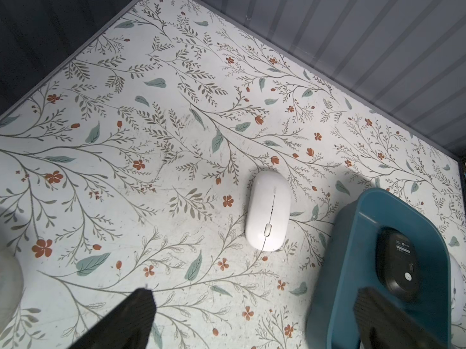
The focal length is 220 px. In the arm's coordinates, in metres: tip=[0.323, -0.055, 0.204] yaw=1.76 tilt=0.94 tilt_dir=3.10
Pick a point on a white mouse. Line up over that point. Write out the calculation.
White mouse: pixel (268, 217)
Going straight down, the gripper lands at: (204, 288)
Gap right in the picture ≈ 0.073 m
Gap up in the picture ≈ 0.081 m
Picture right, in the arm's axes = (cos(yaw), sin(yaw)) = (cos(1.76), sin(1.76)) = (-0.188, 0.982)
Picture up, in the arm's axes = (-sin(yaw), cos(yaw)) = (-0.982, -0.188)
Move = gap right * picture right + gap up * picture up = 0.073 * (-0.188, 0.982) + 0.081 * (-0.982, -0.188) = (-0.093, 0.056) m
Goal = tip + move = (0.323, -0.055) + (-0.093, 0.056) = (0.230, 0.001) m
Length of the move = sqrt((-0.093)^2 + 0.056^2) = 0.109 m
Lined up before the move (within 0.02 m)? 0.109 >= 0.02, so no
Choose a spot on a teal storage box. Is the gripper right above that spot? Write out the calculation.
Teal storage box: pixel (378, 210)
Going straight down, the gripper lands at: (204, 288)
Gap right in the picture ≈ 0.268 m
Gap up in the picture ≈ 0.107 m
Picture right, in the arm's axes = (cos(yaw), sin(yaw)) = (cos(1.76), sin(1.76)) = (-0.188, 0.982)
Picture up, in the arm's axes = (-sin(yaw), cos(yaw)) = (-0.982, -0.188)
Move = gap right * picture right + gap up * picture up = 0.268 * (-0.188, 0.982) + 0.107 * (-0.982, -0.188) = (-0.155, 0.243) m
Goal = tip + move = (0.323, -0.055) + (-0.155, 0.243) = (0.168, 0.188) m
Length of the move = sqrt((-0.155)^2 + 0.243^2) = 0.288 m
Lined up (within 0.02 m)? 0.288 >= 0.02, so no
